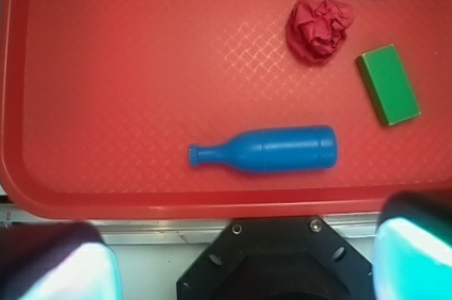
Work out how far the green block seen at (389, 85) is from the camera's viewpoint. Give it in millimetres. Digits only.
279

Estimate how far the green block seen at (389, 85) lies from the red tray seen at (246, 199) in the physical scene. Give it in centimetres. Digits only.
14

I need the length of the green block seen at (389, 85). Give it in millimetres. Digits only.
61

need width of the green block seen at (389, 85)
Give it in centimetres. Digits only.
3

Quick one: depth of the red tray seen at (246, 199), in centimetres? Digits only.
27

